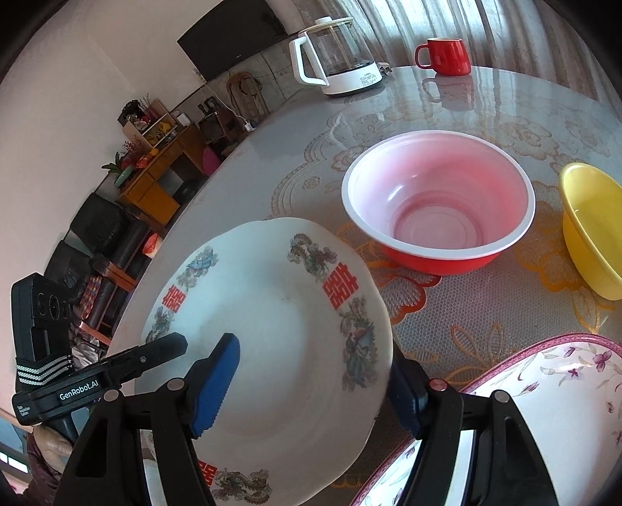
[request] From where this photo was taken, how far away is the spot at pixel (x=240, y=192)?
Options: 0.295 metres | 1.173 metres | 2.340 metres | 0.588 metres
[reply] 0.295 metres
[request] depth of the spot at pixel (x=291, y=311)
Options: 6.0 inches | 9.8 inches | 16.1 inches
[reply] 6.0 inches
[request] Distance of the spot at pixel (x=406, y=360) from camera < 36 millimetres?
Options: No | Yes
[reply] No
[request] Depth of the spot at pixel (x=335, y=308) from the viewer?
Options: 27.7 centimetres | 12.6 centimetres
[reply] 12.6 centimetres
